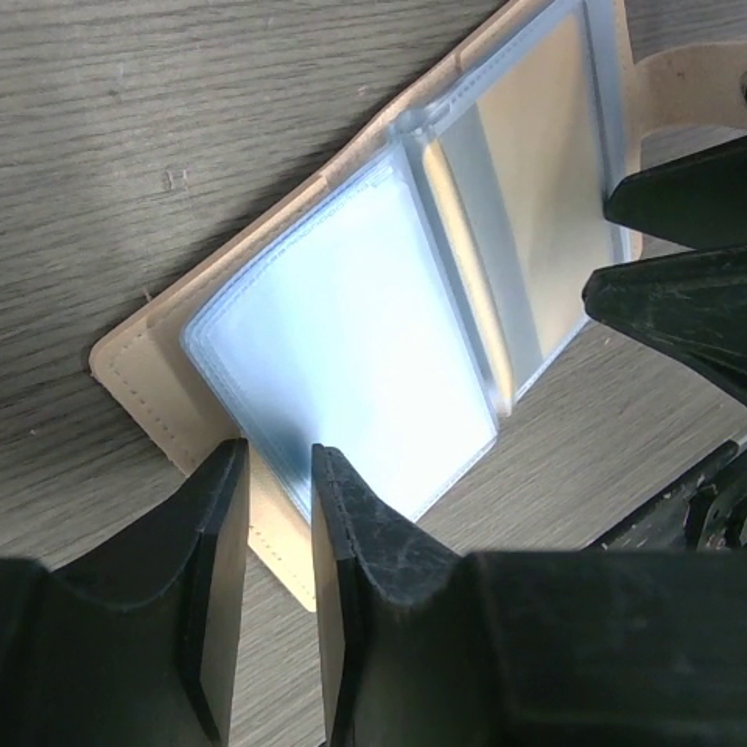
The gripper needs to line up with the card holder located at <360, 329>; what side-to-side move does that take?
0.020 m to the right
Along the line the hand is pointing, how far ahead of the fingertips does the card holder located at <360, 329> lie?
About 0.025 m
